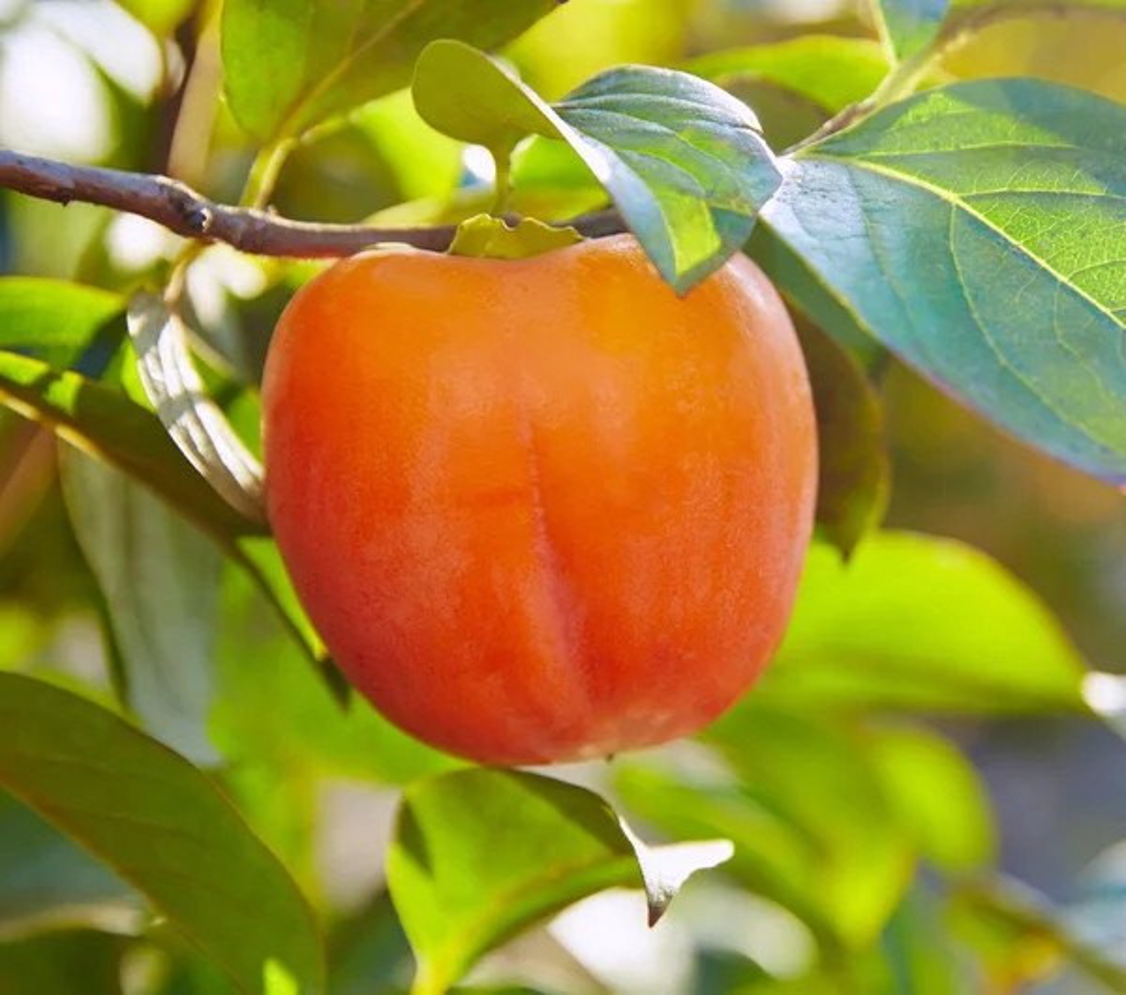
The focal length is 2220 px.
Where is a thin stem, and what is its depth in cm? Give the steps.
Position in the image: (265, 175)
Endpoints: (248, 207), (284, 139)
Apparent size = √((284 - 248)² + (207 - 139)²) = 77 px
Real size ≈ 1.1 cm
Distance = focal length × real size / apparent size = 2220 × 1.1 / 77 = 31.7 cm
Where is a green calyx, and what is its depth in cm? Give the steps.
Position in the image: (509, 239)
Endpoints: (455, 239), (584, 239)
Apparent size = 584 - 455 = 129 px
Real size ≈ 1.7 cm
Distance = focal length × real size / apparent size = 2220 × 1.7 / 129 = 29.3 cm
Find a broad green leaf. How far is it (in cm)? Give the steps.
Position in the image: (629, 147)
Endpoints: (419, 61), (760, 203)
Apparent size = √((760 - 419)² + (203 - 61)²) = 369 px
Real size ≈ 4.4 cm
Distance = focal length × real size / apparent size = 2220 × 4.4 / 369 = 26.5 cm
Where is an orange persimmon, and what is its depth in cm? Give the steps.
Position in the image: (541, 492)
Endpoints: (263, 406), (796, 571)
Apparent size = √((796 - 263)² + (571 - 406)²) = 558 px
Real size ≈ 7.0 cm
Distance = focal length × real size / apparent size = 2220 × 7.0 / 558 = 27.8 cm
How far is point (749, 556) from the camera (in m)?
0.285
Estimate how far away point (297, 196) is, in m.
0.453
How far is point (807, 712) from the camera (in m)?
0.473
